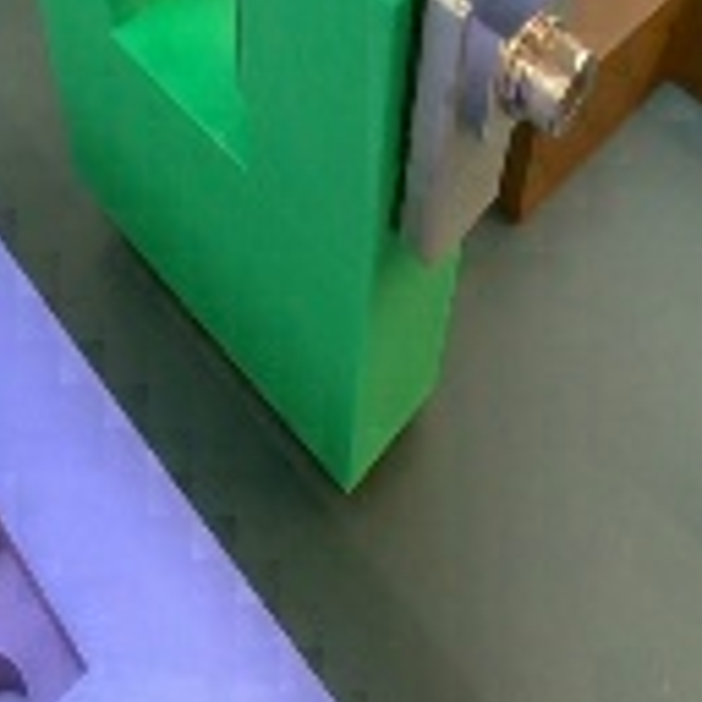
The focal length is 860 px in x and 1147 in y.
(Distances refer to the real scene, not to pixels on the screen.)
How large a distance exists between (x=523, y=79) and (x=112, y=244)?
5.64 inches

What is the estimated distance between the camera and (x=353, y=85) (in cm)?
12.6

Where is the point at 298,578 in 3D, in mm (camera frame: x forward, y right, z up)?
(188, -11, -37)

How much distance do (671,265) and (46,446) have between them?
0.539 ft

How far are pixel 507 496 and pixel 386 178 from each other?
8.3 cm

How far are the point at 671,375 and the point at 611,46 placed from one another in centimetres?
6.5

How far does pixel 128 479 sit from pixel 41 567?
1.6cm

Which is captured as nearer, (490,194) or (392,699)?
(490,194)

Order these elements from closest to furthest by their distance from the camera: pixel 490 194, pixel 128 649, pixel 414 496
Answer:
pixel 128 649 → pixel 490 194 → pixel 414 496

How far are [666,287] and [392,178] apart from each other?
117mm

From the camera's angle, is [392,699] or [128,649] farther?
[392,699]

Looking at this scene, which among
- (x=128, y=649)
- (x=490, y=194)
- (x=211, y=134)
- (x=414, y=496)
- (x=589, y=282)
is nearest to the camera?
(x=128, y=649)

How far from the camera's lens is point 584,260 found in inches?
9.05

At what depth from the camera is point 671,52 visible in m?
0.25

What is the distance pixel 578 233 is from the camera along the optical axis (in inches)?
9.22

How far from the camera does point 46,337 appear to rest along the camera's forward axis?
148 millimetres

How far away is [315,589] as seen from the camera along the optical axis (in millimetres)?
187

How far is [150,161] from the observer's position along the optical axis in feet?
0.62

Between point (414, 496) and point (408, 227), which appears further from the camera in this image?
point (414, 496)

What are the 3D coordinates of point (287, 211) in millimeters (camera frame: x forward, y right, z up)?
(156, -12, 19)

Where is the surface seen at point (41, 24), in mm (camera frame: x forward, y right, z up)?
(271, -101, 80)

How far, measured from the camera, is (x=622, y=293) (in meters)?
0.23

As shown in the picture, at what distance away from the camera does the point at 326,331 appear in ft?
0.54
